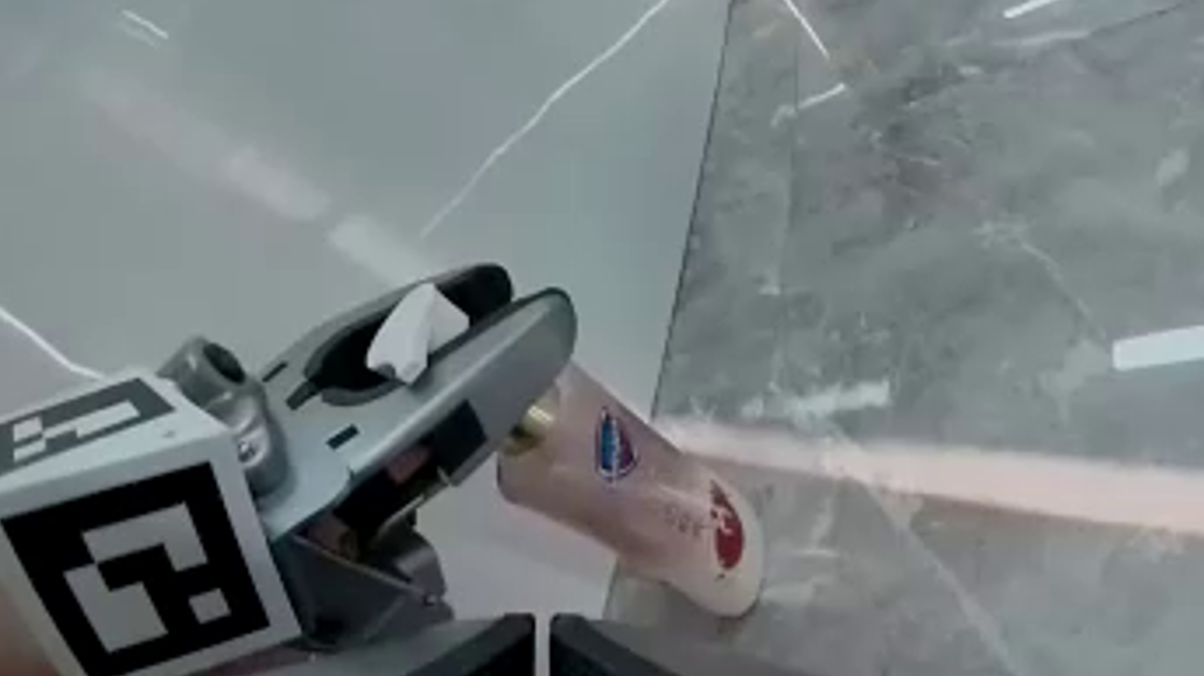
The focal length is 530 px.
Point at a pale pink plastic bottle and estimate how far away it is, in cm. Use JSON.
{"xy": [631, 481], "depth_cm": 24.4}
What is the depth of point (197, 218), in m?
0.25
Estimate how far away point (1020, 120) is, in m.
0.28
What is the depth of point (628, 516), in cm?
24.6
